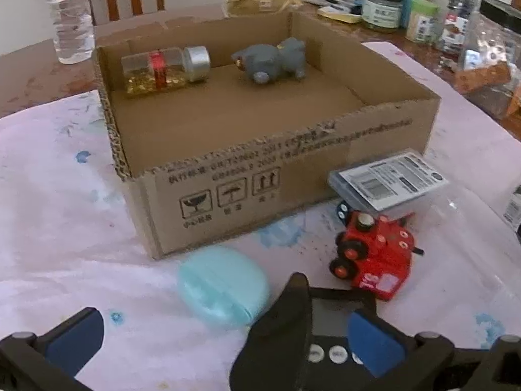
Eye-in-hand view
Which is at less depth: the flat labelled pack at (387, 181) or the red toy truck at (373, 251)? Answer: The red toy truck.
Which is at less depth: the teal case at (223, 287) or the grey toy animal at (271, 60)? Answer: The teal case.
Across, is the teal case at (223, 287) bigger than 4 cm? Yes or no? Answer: Yes.
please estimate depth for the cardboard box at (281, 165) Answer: 23.5 cm.
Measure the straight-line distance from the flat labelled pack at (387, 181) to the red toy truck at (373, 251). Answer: 6.7 cm.
